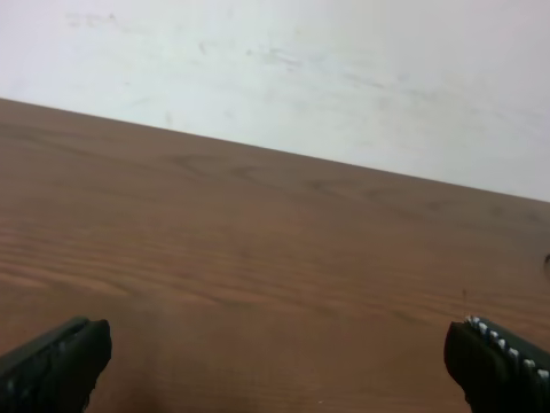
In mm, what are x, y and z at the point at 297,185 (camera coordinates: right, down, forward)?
(32, -30, 535)

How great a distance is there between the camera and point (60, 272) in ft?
1.002

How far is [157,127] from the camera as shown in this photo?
58.0cm

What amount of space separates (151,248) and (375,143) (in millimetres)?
426

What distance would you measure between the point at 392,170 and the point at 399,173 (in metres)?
0.017

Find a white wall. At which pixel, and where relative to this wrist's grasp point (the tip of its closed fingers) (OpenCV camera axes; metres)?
(290, 69), offset (0.022, -0.237, 0.458)

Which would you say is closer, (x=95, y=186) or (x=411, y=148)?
(x=95, y=186)

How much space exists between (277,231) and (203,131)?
246 mm

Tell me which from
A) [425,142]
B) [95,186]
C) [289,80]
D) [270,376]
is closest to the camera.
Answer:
[270,376]

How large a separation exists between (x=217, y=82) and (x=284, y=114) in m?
0.114

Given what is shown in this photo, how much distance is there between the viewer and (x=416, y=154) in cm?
65.1

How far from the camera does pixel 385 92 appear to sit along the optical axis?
1.924 ft

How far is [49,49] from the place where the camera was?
509mm

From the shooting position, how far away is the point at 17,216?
0.348m

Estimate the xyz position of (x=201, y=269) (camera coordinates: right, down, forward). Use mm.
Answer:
(-69, 58, 348)

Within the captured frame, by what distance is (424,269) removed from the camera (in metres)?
0.436

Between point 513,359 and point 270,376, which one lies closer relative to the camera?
point 513,359

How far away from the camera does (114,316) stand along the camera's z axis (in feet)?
0.930
